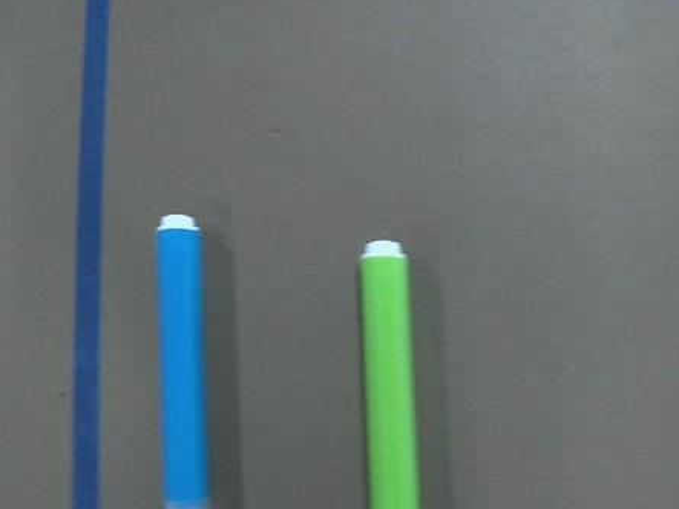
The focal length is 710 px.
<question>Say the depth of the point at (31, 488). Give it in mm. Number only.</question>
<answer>258</answer>
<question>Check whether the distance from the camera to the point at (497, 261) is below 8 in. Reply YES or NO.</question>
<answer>NO.</answer>
